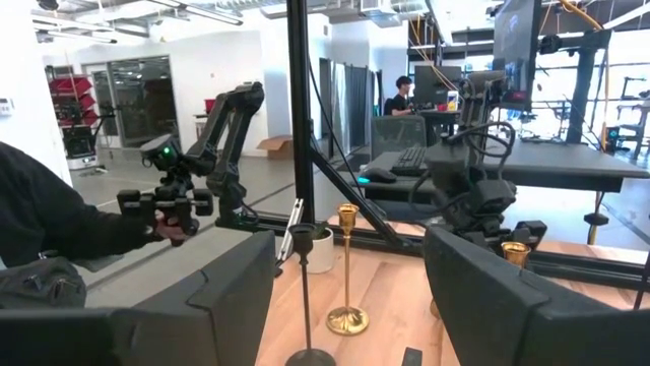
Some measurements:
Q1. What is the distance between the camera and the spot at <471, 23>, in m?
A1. The picture puts the spot at <471, 23> at a depth of 4.64 meters.

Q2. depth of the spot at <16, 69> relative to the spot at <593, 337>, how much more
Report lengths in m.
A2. From the camera, the spot at <16, 69> is more distant than the spot at <593, 337> by 2.24 meters.

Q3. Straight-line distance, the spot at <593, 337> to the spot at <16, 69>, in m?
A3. The estimated distance from the spot at <16, 69> to the spot at <593, 337> is 3.23 meters.

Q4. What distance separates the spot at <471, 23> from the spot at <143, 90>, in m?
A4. Between the spot at <471, 23> and the spot at <143, 90>, the distance is 5.17 meters.

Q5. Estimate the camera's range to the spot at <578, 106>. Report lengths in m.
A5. The distance between the camera and the spot at <578, 106> comes out to 1.20 meters.

